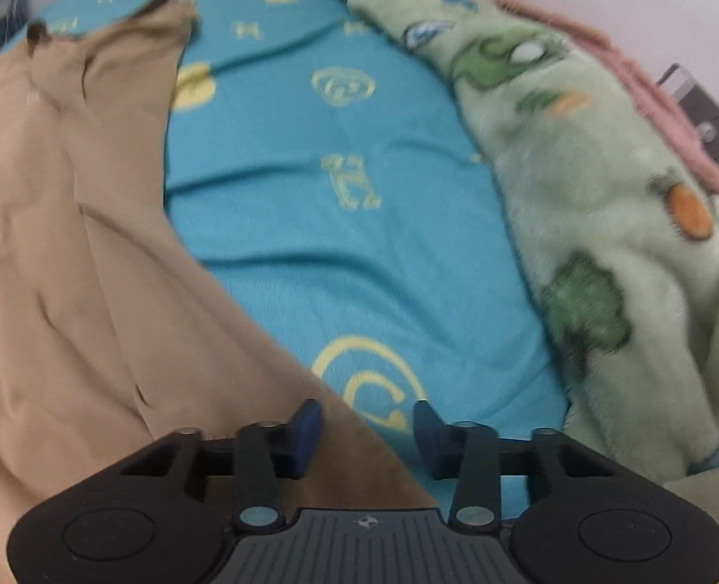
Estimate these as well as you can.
How far off is point x=294, y=294 from whoever took this picture (centimetres)? Use a full sentence.

The range from the camera to point x=294, y=294 is 19.9 cm.

How far off is point x=442, y=434 from whoever took this picture (centimetres)? Use a full sentence.

The range from the camera to point x=442, y=434 is 9.8 cm.

How far off is point x=282, y=167 from whoever took this picture (centimetres)? Use a full sentence.

The range from the camera to point x=282, y=167 is 24.7 cm.

How far off is point x=335, y=238 from whoever took this picture (centimetres)? Use a full sentence.

The range from the camera to point x=335, y=238 is 23.8 cm.

How far off is point x=431, y=215 from whoever took this picture (centimetres)? Use a full sentence.

The range from the camera to point x=431, y=215 is 28.7 cm.

How far off is point x=391, y=219 from whoever took this picture (centimetres)? Use a full sentence.

The range from the camera to point x=391, y=219 is 27.3 cm.

